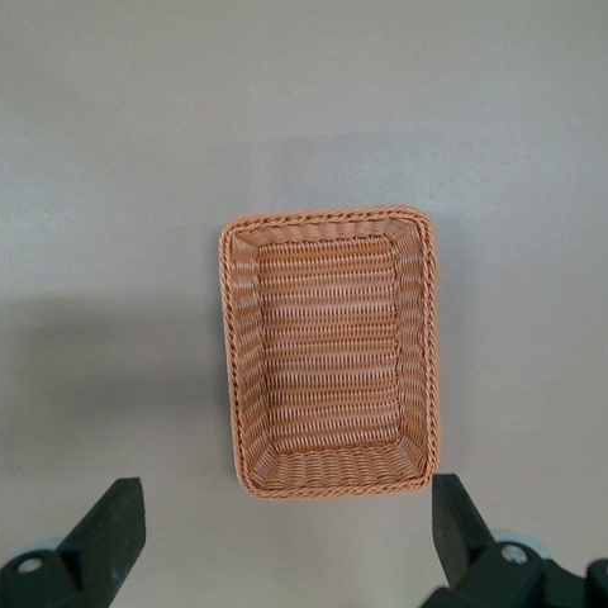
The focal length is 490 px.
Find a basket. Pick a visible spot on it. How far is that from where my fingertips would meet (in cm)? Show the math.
Where the fingertips would meet: at (288, 484), depth ≈ 16.4 cm
Basket: at (331, 290), depth ≈ 60.8 cm
Forward = object depth - fingertip depth = 60.8 - 16.4 = 44.4 cm
Right of the fingertips ≈ 2.3 cm
Down from the fingertips ≈ -7.9 cm
Distance = √(forward² + right² + down²) = √(44.4² + 2.3² + (-7.9)²) = 45.2 cm
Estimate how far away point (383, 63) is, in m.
0.575
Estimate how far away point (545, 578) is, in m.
0.098
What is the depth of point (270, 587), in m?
0.661
